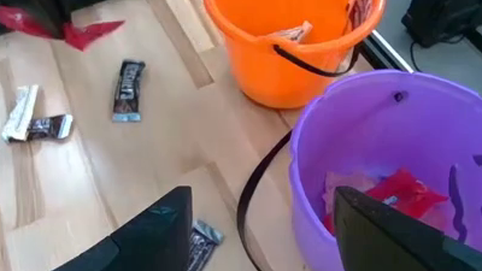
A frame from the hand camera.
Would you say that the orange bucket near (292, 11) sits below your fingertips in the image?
no
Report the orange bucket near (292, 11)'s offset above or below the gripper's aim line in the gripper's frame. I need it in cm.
up 4 cm
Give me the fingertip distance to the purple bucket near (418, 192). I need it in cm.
around 31 cm
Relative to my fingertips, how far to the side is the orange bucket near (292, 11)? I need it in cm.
right 6 cm
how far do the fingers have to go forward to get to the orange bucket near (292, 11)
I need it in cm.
around 39 cm
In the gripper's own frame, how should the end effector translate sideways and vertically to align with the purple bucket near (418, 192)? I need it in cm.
right 16 cm, down 12 cm
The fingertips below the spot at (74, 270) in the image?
no
